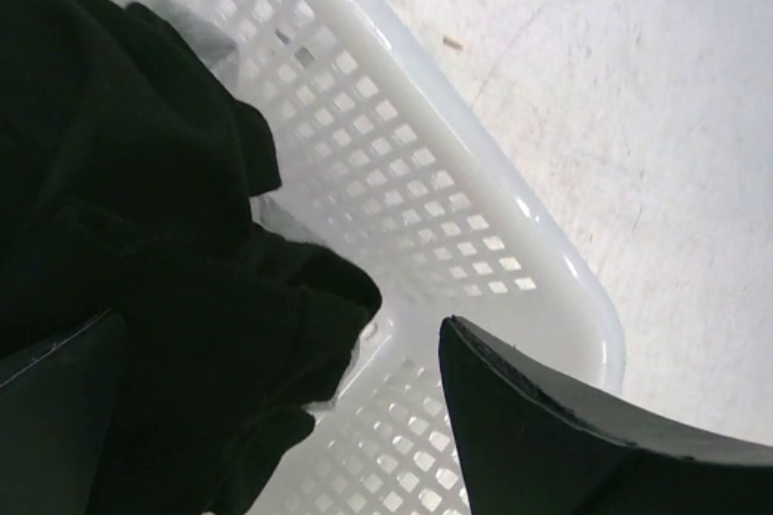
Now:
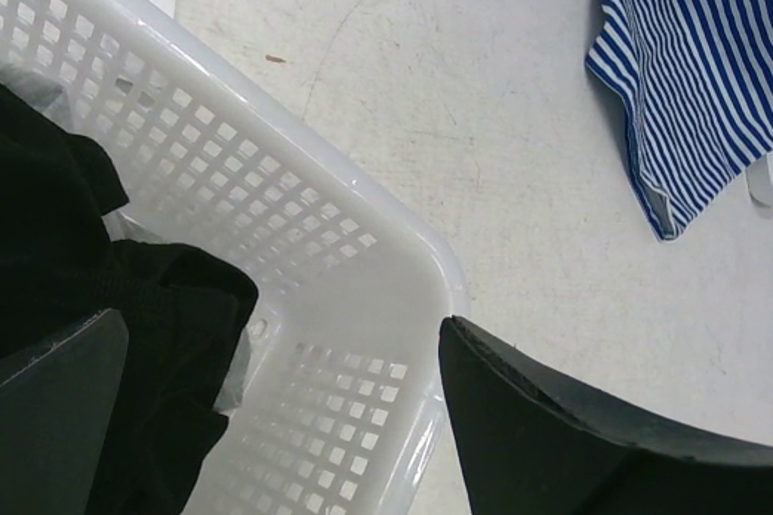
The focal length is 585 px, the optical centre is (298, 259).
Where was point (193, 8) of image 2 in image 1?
out of view
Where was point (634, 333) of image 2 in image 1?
[764, 424]
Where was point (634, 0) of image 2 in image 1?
out of view
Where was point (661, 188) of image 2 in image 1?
out of view
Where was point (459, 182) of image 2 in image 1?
[616, 219]
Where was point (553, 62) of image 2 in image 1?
[760, 102]
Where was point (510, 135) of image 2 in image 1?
[686, 177]
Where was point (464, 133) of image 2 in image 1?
[635, 165]
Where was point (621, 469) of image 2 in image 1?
on the gripper
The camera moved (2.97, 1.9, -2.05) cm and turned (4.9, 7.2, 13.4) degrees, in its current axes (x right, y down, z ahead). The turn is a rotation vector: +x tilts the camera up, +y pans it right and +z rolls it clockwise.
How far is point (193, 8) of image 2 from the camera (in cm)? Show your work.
Same point in image 1: out of view, so can't triangulate
Estimated depth ~ 32.2 cm
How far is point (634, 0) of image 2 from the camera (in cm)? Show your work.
Same point in image 1: out of view, so can't triangulate
Estimated depth ~ 48.0 cm
